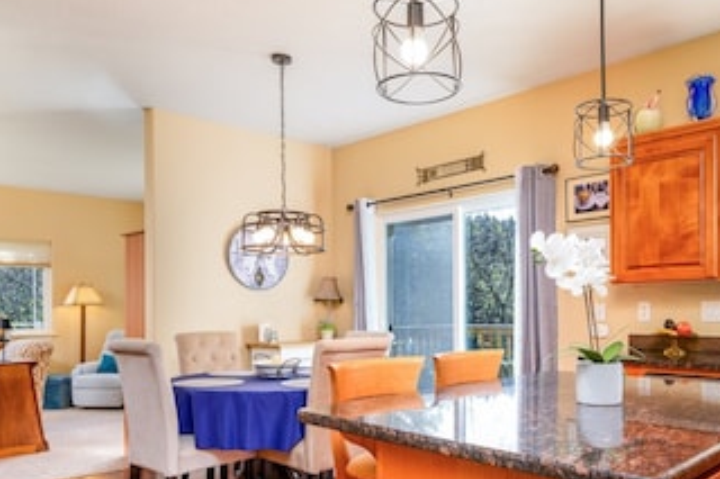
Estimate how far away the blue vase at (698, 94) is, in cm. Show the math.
Edge pixels: (700, 74), (700, 120)
Real size: about 26.1 cm
Size in pixels = 120 - 74 = 46 px
Focal length: about 600 px
Depth = focal length * real size / size in pixels = 600 * 26.1 / 46 = 340.4 cm
